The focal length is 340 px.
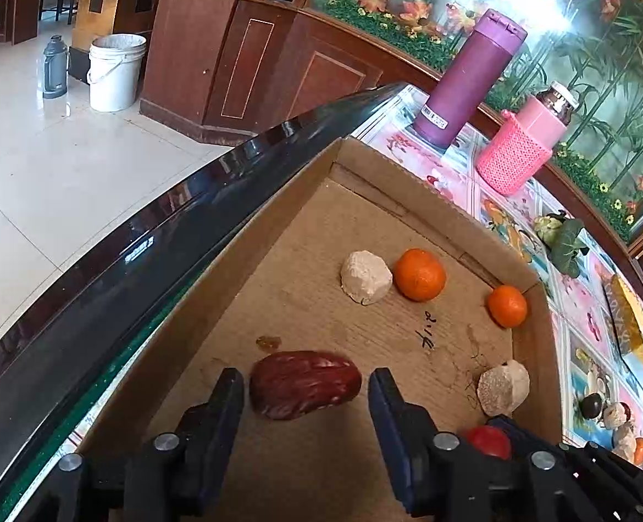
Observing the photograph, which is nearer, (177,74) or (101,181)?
(101,181)

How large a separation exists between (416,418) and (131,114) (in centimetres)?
183.4

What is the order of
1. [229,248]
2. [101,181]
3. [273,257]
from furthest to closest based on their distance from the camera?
[101,181], [273,257], [229,248]

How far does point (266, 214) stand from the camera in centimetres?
15.9

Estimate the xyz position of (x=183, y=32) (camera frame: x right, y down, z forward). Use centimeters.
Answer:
(-56.3, -98.3, 110.2)

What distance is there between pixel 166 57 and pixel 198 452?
1633 millimetres

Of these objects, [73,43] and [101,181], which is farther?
[73,43]

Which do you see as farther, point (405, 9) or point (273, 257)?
point (405, 9)

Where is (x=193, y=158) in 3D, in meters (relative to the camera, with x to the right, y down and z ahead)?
(-0.552, -0.456, 1.360)

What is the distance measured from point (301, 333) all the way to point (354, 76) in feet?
4.21

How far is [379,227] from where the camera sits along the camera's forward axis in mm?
243

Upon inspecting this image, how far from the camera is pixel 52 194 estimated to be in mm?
968

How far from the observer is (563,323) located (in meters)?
0.29

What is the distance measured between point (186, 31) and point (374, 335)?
4.874 feet

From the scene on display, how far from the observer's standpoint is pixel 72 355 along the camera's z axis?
0.11 meters

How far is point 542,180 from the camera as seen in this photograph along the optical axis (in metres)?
1.11

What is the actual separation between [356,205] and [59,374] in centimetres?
21.6

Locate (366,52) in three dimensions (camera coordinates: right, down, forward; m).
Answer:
(0.178, -0.795, 1.103)

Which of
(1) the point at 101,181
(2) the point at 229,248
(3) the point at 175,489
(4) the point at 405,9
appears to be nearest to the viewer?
(3) the point at 175,489

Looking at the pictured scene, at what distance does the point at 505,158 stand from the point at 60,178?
1.44m

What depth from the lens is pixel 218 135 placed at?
1.45 m

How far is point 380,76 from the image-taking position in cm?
114.7

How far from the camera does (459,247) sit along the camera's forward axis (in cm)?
25.5
